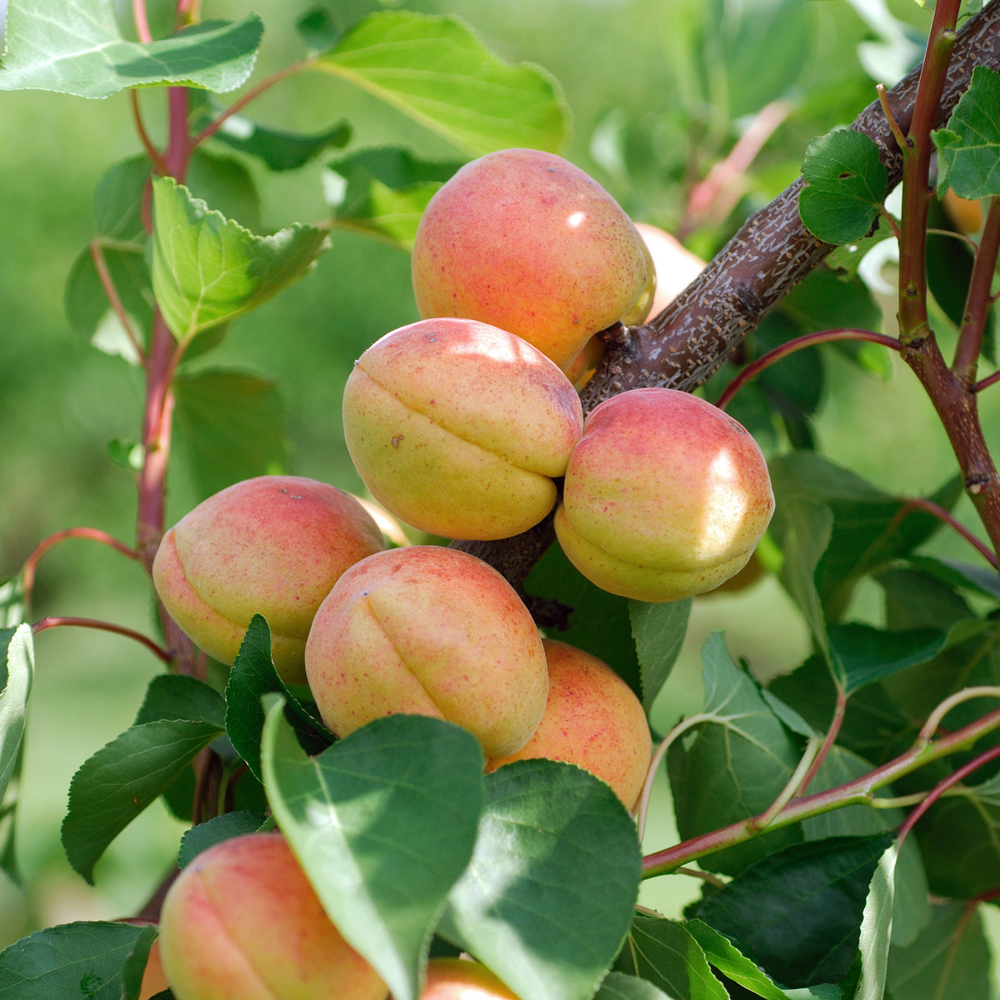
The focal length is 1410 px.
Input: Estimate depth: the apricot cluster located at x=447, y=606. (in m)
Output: 0.246 m
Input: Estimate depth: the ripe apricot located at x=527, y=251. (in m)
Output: 0.281 m
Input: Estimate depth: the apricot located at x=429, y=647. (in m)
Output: 0.242 m
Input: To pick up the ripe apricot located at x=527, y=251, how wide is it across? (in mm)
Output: 47 mm
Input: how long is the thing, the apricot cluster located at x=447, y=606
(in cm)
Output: 16.3 cm
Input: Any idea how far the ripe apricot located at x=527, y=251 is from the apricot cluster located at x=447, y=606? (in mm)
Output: 78 mm
